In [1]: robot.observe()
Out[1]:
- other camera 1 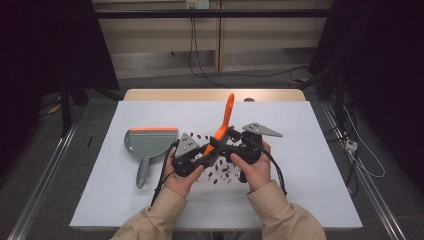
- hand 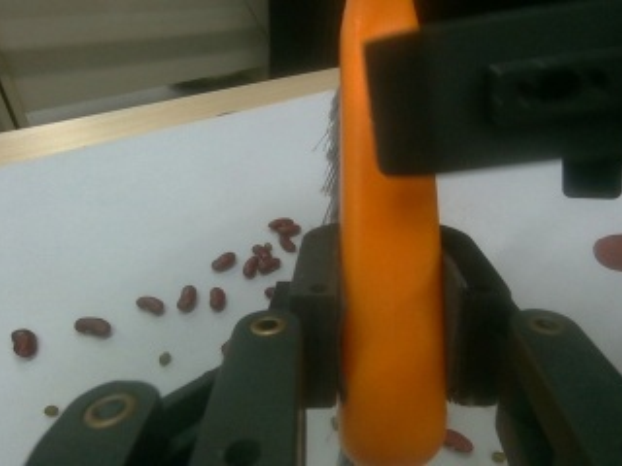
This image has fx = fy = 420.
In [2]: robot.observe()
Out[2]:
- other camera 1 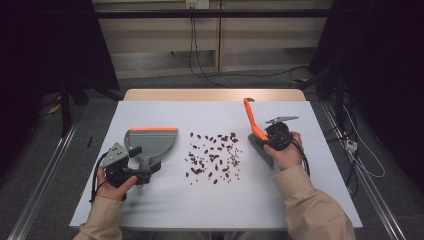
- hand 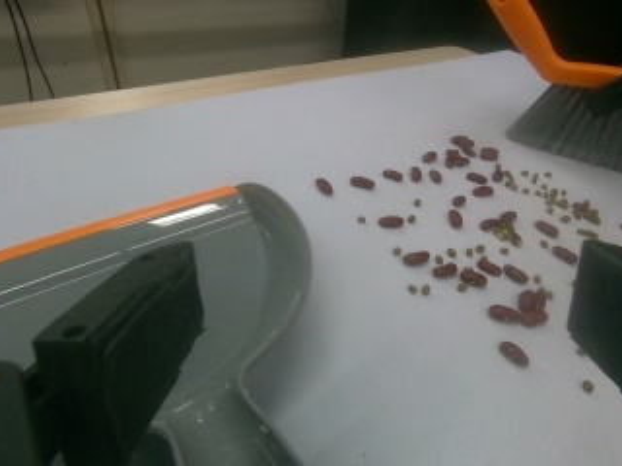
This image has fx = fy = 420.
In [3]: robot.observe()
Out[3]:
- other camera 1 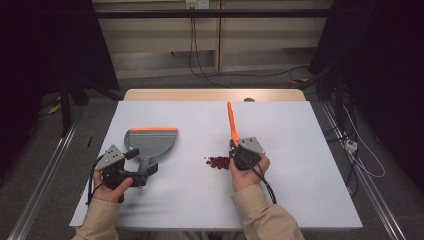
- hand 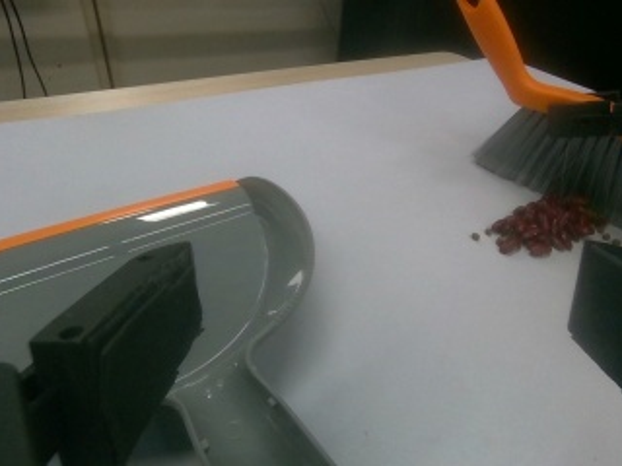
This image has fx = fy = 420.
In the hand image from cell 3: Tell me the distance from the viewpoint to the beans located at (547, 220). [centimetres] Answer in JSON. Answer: {"answer_cm": 28}
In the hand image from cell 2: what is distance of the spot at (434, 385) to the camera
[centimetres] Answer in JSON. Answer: {"answer_cm": 18}
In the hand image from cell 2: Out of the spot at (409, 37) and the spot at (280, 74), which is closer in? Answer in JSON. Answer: {"answer": "spot at (280, 74)"}
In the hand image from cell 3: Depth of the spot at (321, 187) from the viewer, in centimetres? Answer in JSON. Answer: {"answer_cm": 30}
